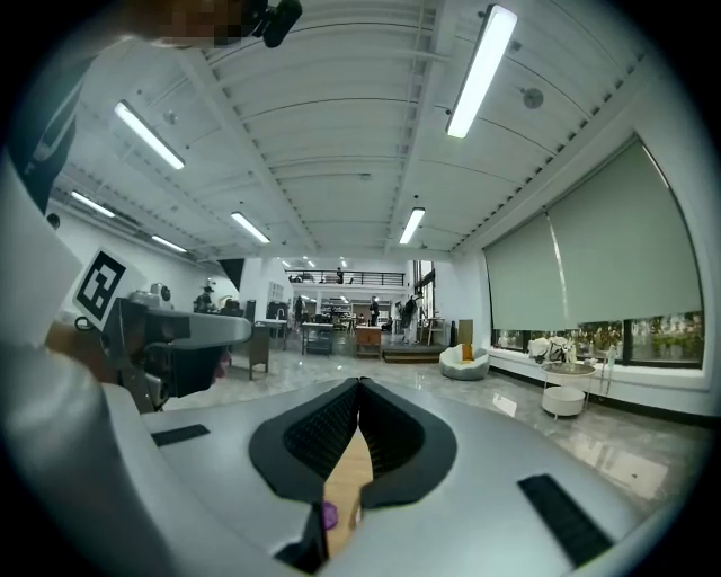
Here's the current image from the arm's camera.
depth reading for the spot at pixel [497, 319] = 2.9 meters.
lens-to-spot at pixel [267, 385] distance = 1.9 meters.
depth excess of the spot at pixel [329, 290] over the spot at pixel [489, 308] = 2.1 meters.
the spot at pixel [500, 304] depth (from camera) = 2.8 meters.
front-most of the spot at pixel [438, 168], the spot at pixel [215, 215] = The spot at pixel [438, 168].
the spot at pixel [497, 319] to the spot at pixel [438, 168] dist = 3.0 meters.
